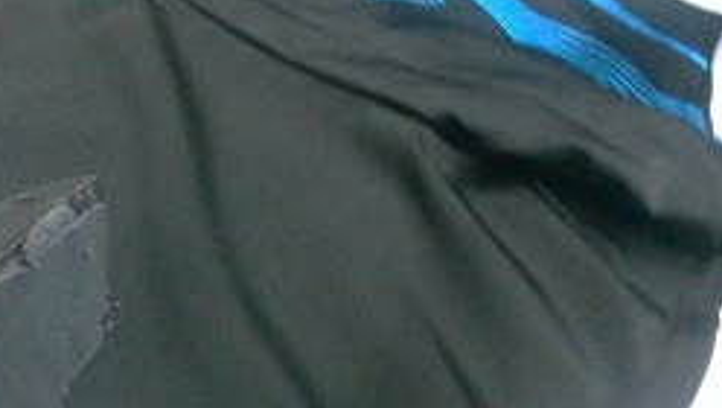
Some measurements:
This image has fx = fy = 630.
Which is nearer in depth, the spot at (103, 406) or the dark cloth at pixel (301, 190)?
=> the spot at (103, 406)
From the camera's point of view, is the spot at (516, 400) or the spot at (289, 103) farther away?
=> the spot at (289, 103)
If you stretched a string from the spot at (394, 220) straight to the dark cloth at pixel (301, 190), how long would it be?
=> 31mm
Checking: how far is the spot at (394, 220) from my camera right now?
=> 204mm
What is the distance between the camera and the spot at (39, 100)?
=> 193mm
